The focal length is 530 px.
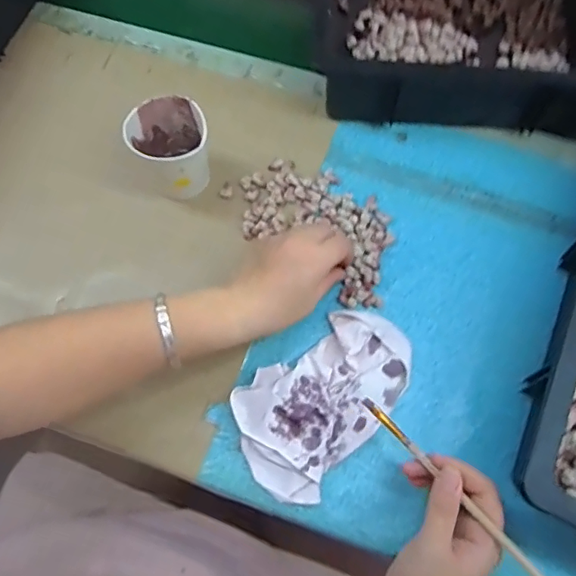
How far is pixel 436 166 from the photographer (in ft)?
1.78

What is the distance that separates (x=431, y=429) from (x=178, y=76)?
453mm

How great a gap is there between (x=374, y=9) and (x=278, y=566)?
62.4cm

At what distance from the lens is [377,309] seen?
1.606 ft

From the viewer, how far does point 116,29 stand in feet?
2.08

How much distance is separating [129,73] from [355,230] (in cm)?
31.5

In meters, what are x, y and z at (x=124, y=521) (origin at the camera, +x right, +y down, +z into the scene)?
(-0.151, 0.216, 0.506)

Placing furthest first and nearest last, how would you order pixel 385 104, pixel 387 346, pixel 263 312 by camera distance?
pixel 385 104 → pixel 387 346 → pixel 263 312

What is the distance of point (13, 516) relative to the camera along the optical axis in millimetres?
528

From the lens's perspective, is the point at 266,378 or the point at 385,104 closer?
the point at 266,378

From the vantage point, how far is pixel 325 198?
527 mm

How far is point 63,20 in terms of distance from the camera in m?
0.63

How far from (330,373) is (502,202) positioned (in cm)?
25.3

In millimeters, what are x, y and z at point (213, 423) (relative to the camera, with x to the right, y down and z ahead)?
(-63, 114, 457)

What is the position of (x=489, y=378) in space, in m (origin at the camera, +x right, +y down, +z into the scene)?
(0.177, 0.080, 0.466)

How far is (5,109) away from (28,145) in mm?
58

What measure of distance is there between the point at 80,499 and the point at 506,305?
441mm

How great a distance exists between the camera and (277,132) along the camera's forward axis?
0.56 metres

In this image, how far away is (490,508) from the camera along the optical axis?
0.36 metres

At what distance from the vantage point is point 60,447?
1.874 feet

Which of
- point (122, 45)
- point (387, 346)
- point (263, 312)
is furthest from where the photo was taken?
point (122, 45)

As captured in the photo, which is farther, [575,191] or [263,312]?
[575,191]

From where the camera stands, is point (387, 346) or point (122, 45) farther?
point (122, 45)
